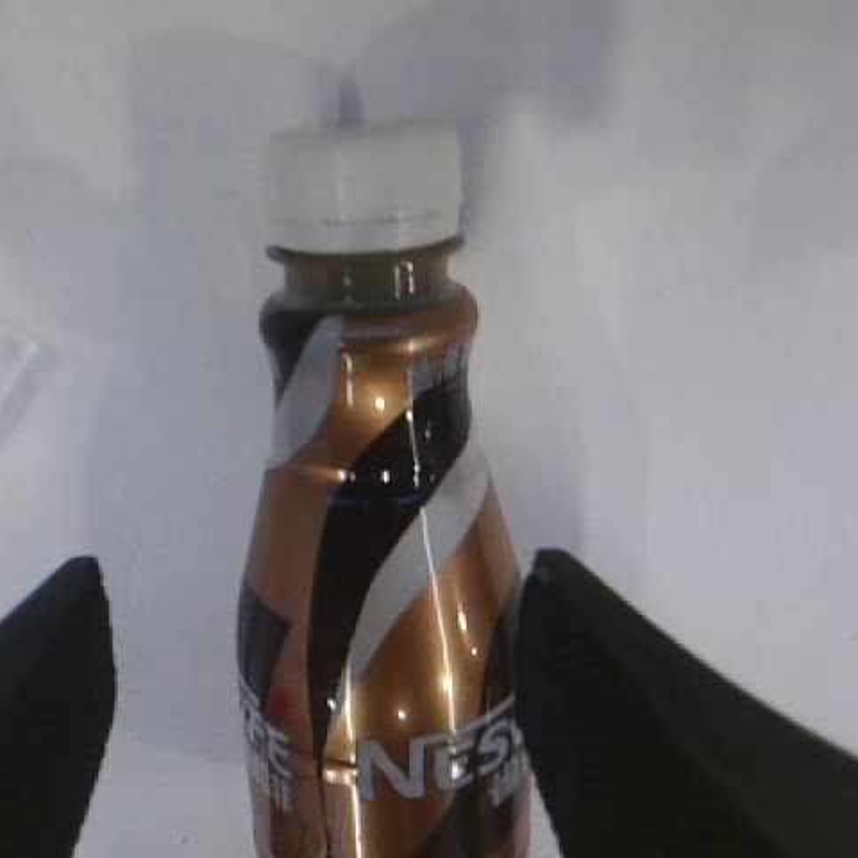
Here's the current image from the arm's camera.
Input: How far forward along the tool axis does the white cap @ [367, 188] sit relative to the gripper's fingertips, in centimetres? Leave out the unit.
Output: 3
